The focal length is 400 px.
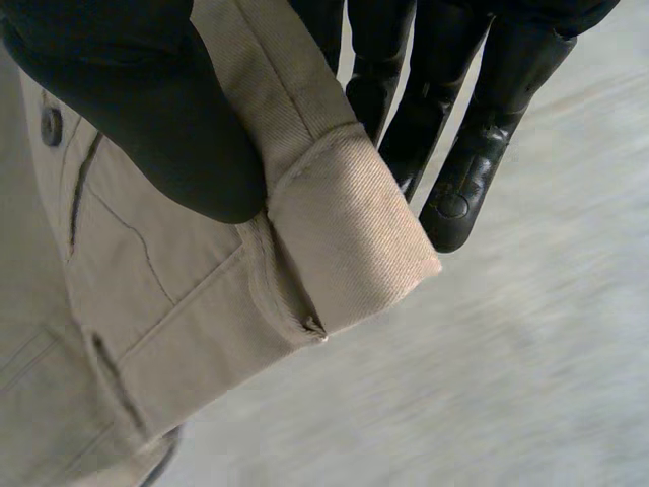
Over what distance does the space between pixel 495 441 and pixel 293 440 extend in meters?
0.272

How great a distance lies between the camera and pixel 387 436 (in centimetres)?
53.4

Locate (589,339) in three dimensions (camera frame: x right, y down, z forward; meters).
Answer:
(0.384, 0.142, 0.565)

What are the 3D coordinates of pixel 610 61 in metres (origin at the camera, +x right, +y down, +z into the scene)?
(0.498, -0.307, 0.680)

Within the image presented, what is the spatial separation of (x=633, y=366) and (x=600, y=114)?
400mm

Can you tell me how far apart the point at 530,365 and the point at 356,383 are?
24.7cm

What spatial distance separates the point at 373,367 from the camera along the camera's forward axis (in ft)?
1.821

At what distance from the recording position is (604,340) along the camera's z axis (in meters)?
0.565

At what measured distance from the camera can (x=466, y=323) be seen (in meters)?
0.571

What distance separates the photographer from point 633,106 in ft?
2.162

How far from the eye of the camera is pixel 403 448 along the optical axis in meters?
0.531

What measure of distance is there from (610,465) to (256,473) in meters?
0.471

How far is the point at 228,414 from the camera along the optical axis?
1.769ft

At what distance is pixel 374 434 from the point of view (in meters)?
0.535

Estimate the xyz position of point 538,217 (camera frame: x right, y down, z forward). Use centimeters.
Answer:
(33.5, -3.5, 61.0)

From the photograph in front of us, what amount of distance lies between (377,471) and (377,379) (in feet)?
0.379

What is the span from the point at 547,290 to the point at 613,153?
0.261 m

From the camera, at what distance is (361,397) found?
546mm
